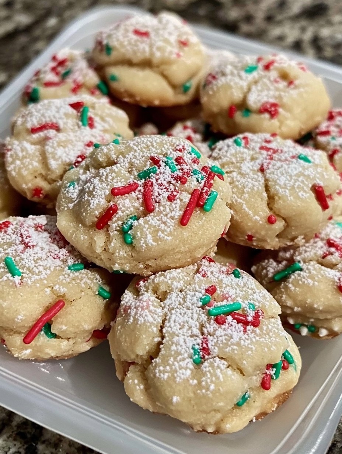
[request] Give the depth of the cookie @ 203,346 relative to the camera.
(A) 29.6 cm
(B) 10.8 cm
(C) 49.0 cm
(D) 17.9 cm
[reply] D
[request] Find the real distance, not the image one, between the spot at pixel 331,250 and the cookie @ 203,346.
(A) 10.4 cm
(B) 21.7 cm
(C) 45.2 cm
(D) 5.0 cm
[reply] D
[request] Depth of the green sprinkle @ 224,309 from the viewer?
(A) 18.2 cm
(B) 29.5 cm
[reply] A
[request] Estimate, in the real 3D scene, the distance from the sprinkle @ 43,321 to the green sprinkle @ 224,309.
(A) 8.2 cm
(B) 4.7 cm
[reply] B
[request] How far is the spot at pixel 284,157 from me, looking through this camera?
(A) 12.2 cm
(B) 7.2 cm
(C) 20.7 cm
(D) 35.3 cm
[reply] C
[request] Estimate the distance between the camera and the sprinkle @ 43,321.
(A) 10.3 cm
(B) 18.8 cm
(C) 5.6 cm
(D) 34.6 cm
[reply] B
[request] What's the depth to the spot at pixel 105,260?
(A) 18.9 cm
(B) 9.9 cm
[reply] A
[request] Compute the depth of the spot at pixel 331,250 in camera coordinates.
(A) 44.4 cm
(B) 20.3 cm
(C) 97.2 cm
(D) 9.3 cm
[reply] B
